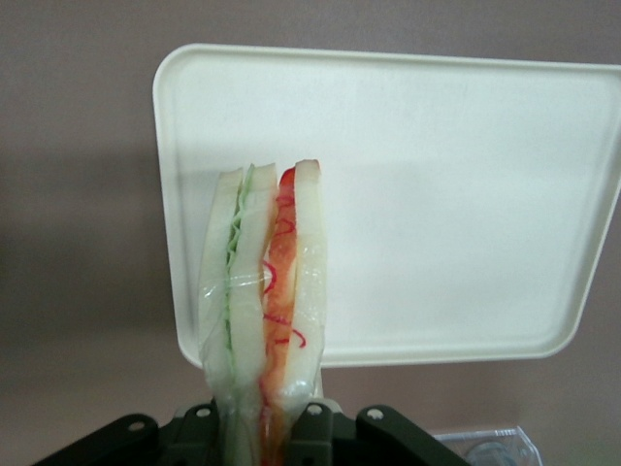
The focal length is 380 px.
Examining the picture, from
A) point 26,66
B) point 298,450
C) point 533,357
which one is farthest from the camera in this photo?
point 533,357

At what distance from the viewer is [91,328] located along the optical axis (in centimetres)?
32.9

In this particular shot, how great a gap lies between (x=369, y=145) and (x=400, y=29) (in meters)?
0.09

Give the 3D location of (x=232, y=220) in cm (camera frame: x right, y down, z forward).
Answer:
(-3.5, -0.7, 16.1)

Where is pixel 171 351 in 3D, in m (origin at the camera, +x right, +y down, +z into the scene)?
(-0.130, 0.105, 0.344)

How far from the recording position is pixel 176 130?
0.916 feet

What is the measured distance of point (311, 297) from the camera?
13.8cm

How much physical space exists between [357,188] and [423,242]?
7.8 cm

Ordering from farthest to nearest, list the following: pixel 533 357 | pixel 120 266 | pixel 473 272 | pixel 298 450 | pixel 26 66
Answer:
pixel 533 357 > pixel 473 272 > pixel 120 266 > pixel 26 66 > pixel 298 450

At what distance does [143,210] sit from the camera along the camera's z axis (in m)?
0.30

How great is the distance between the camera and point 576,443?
0.43m

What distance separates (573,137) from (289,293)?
30.5 centimetres

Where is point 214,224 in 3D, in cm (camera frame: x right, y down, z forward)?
(-4.2, -0.6, 16.1)

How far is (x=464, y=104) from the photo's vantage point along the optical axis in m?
0.29

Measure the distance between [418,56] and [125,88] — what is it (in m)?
0.22

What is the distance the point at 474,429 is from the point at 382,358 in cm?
15.1

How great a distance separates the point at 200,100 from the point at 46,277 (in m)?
0.20

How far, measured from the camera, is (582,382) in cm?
40.3

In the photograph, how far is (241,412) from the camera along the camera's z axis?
12.0 centimetres

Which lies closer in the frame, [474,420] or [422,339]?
[422,339]

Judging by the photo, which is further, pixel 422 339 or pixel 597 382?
pixel 597 382

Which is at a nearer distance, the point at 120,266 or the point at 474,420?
the point at 120,266

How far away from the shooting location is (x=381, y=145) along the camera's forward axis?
300 millimetres
